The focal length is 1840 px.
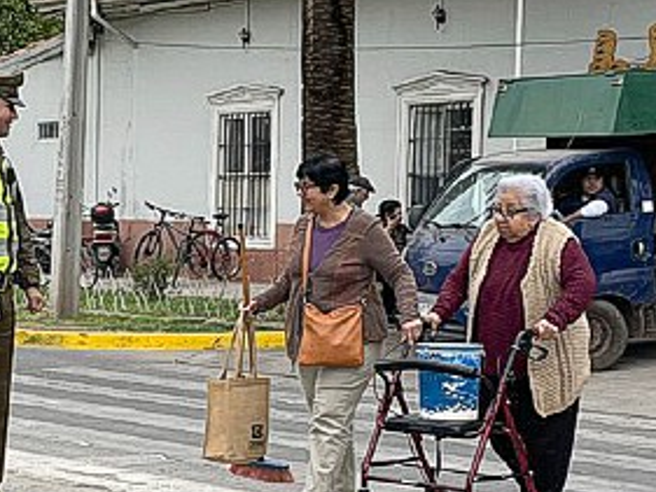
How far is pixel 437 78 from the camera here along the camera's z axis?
26243 mm

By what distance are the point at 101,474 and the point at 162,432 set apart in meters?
2.06

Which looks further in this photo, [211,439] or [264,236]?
[264,236]

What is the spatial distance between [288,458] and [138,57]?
69.6 ft

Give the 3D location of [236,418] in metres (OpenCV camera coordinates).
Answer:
(-0.47, 0.88, 9.37)

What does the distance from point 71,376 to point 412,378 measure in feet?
13.0

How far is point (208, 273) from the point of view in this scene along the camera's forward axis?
29.4 meters

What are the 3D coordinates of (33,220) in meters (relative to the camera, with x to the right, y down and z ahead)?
(-5.36, -0.47, 33.36)

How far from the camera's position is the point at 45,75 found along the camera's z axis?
3317cm

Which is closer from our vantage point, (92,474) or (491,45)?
(92,474)

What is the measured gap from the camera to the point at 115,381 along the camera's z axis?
16.2 m

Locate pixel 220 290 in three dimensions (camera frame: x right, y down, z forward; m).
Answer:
(-1.60, 0.66, 27.42)

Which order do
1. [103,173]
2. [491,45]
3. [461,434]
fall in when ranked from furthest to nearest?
1. [103,173]
2. [491,45]
3. [461,434]

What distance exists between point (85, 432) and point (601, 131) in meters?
6.99

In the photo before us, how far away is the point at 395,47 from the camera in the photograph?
2702 centimetres

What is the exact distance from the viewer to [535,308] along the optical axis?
860 cm

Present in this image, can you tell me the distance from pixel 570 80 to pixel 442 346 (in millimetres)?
9972

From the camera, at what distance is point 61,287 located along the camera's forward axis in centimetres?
2145

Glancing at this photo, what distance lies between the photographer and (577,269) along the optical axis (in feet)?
28.1

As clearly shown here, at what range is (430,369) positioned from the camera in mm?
8265

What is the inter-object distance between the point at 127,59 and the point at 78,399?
18.3 m

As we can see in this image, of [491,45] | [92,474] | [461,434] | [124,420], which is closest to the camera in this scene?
[461,434]

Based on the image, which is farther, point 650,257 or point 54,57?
point 54,57
